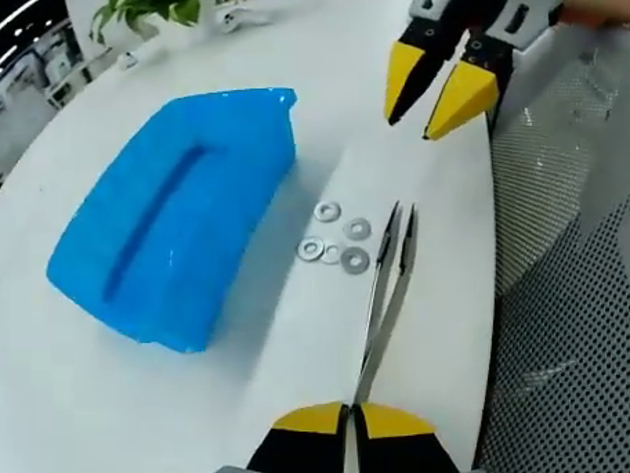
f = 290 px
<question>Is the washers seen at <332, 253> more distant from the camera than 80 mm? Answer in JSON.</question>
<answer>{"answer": true}</answer>
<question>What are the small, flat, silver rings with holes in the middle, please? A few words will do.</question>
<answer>Metal washers</answer>
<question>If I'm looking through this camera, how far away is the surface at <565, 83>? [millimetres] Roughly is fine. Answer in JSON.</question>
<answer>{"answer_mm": 152}</answer>
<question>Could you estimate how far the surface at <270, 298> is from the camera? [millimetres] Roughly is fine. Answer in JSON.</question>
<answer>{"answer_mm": 152}</answer>
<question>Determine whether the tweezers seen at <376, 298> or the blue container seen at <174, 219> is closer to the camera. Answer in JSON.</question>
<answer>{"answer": "tweezers"}</answer>
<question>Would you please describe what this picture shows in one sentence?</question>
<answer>A gripper with black and yellow fingers holds a pair of metal tweezers over a white table with a few metal washers and a blue plastic bin, while another similar gripper is visible at the top right.</answer>
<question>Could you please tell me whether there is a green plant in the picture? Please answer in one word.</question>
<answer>Yes</answer>
